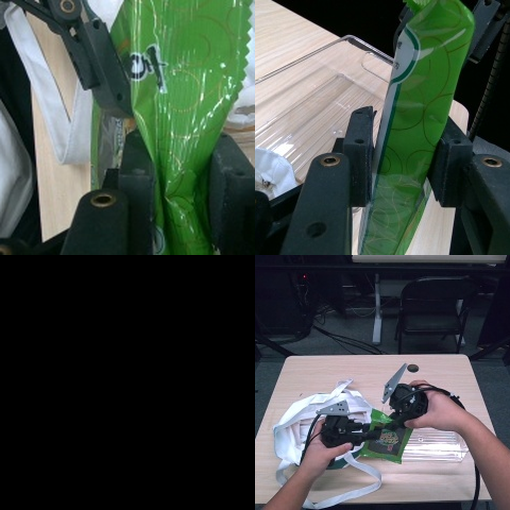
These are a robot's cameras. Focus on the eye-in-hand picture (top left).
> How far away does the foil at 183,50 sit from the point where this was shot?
about 0.080 metres
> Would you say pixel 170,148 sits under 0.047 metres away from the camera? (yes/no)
no
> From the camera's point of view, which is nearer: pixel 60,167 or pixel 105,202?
pixel 105,202
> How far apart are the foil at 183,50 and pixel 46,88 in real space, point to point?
about 0.263 metres
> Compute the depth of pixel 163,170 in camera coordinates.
about 0.084 metres
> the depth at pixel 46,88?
about 0.323 metres
